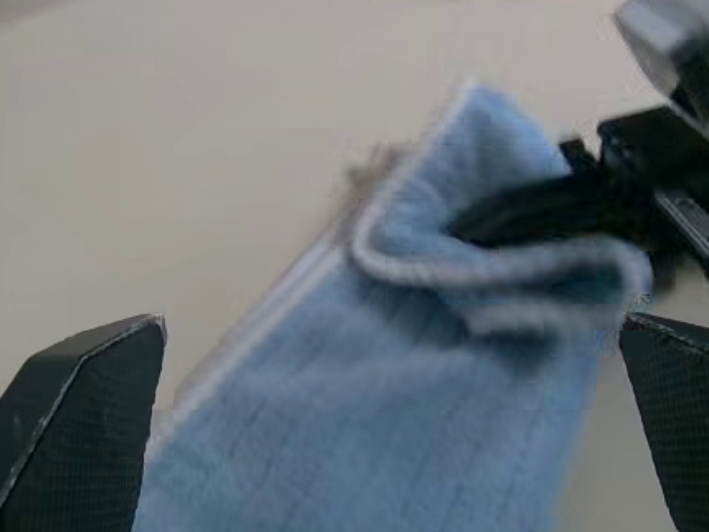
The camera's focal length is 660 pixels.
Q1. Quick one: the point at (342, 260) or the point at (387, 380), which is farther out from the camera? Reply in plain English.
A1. I think the point at (342, 260).

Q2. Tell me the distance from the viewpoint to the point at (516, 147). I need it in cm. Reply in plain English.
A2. Approximately 28.9cm.

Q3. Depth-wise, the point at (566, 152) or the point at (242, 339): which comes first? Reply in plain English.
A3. It's the point at (242, 339).

